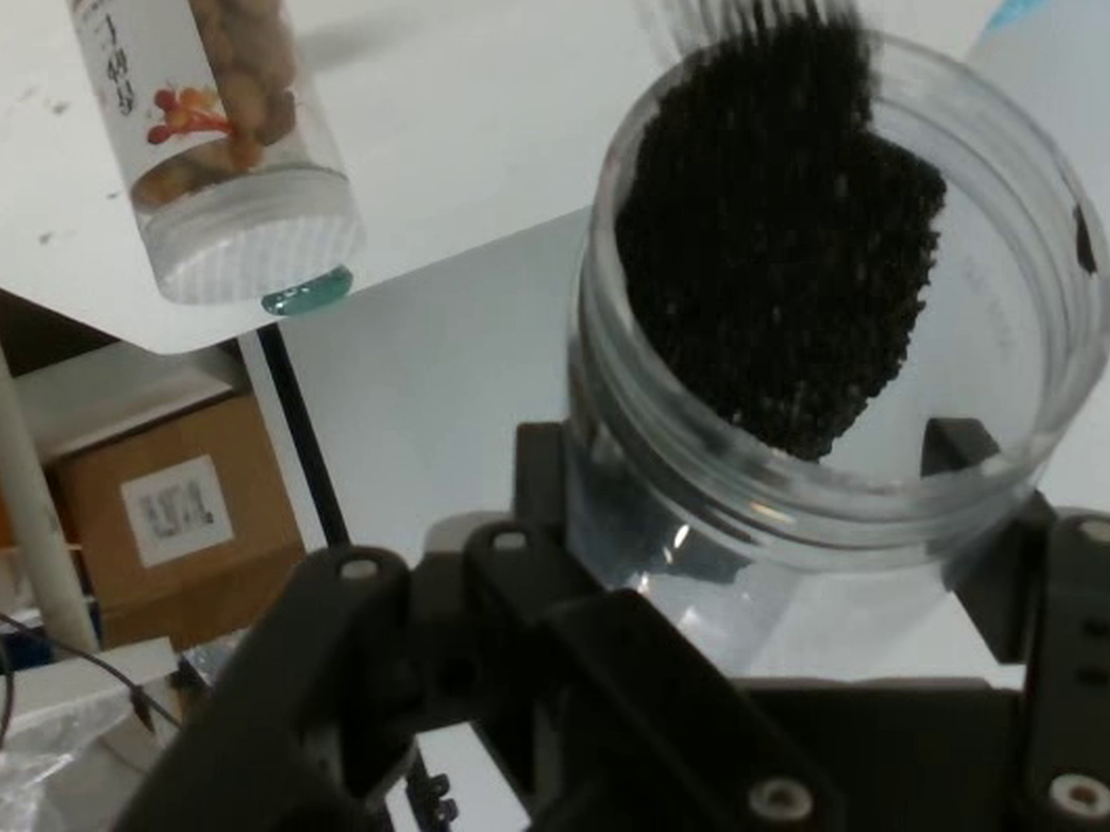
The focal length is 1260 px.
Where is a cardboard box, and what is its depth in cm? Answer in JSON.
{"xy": [176, 511], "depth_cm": 142.3}
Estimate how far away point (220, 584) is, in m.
1.413
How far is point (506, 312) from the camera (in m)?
1.063
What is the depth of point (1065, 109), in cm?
99.8
